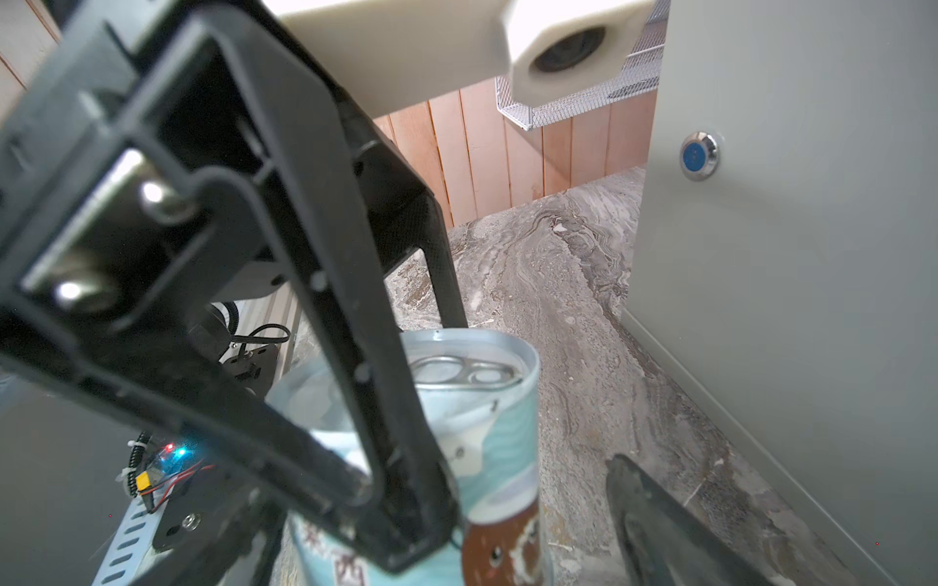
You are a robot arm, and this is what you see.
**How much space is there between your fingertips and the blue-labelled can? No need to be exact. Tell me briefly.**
About 4cm straight-line.

